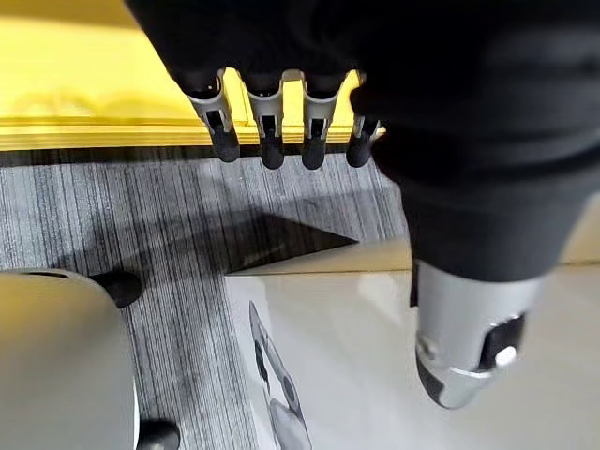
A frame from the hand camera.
**how far away is the surface at (55, 108) from the camera in this shot**
33.5 centimetres

**Which one is less deep in the scene, the surface at (27, 108) or the surface at (70, 347)?**
The surface at (70, 347)

**Determine the additional camera distance of the surface at (165, 307) over the surface at (154, 123).**
13.3 centimetres

